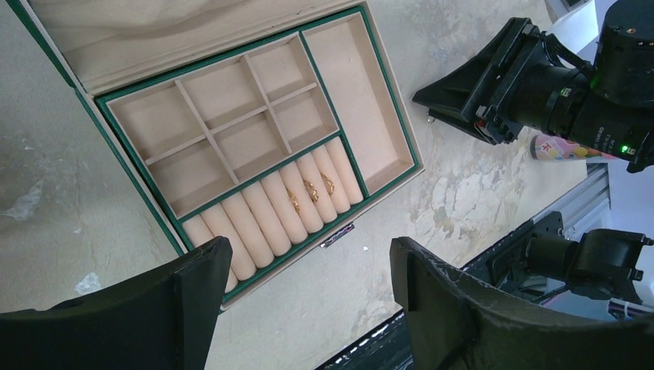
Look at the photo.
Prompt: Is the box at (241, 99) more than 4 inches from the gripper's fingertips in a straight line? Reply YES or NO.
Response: YES

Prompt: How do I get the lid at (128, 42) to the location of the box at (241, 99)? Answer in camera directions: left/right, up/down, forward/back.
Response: 1.9 inches to the right, 0.6 inches down, 2.5 inches forward

